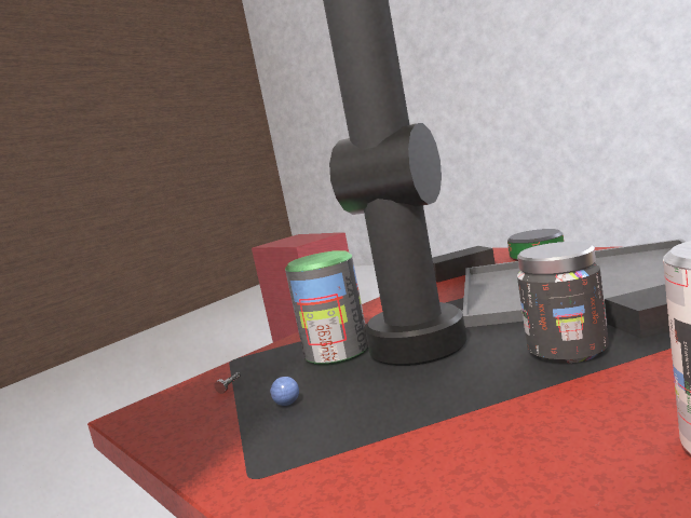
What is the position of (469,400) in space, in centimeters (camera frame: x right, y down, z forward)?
(10.0, 11.5, 44.8)

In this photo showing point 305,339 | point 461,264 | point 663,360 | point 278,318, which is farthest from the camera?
point 278,318

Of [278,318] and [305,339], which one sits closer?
[305,339]

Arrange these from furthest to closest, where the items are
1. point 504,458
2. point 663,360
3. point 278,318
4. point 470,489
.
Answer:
1. point 278,318
2. point 663,360
3. point 504,458
4. point 470,489

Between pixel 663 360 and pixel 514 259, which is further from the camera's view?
pixel 514 259

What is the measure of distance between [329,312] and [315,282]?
3.5 cm

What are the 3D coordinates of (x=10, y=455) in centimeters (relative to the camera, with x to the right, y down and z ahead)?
(-131.9, 77.5, 218.0)

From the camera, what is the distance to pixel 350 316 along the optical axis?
582 mm

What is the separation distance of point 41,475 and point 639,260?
2.06 meters

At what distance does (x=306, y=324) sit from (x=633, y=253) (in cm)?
49.4

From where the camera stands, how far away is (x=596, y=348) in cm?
47.3

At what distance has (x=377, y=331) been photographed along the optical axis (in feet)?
1.82

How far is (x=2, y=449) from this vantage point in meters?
2.26

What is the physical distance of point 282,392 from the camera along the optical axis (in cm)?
49.5

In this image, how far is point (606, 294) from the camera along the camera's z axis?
631mm

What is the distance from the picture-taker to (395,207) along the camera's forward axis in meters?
0.53

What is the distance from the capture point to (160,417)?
0.54 m

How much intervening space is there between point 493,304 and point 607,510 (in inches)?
15.22

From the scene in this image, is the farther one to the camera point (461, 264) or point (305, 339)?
point (461, 264)

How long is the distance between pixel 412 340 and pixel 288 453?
0.17 metres

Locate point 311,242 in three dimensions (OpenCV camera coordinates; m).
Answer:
(-0.136, -0.067, 2.212)

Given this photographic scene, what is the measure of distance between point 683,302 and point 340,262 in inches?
13.08

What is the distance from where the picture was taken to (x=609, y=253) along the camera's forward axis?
2.584 feet
